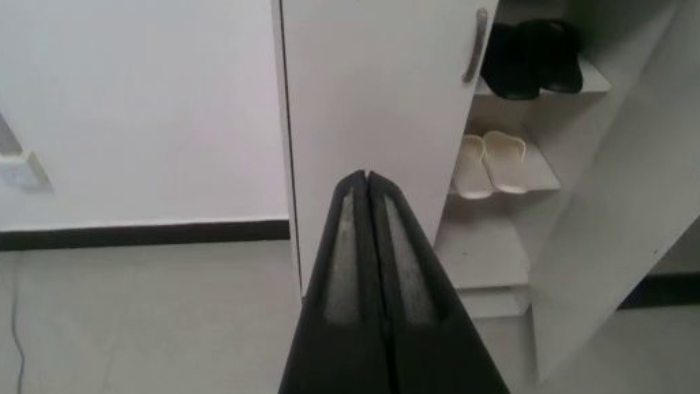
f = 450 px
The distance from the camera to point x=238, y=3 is 27.3 inches.
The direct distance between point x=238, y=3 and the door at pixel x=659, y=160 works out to 24.8 inches.
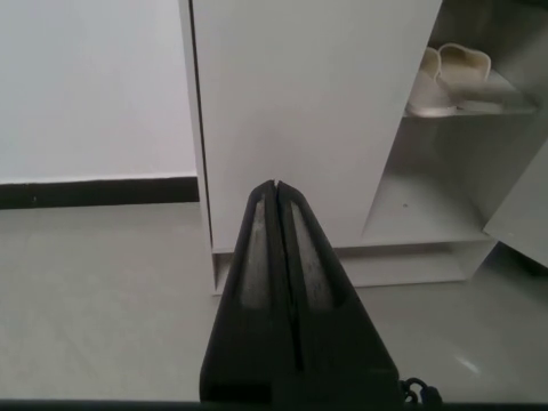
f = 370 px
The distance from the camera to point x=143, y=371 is 22.4 inches.
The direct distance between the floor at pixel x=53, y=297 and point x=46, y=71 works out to 15.4 inches.
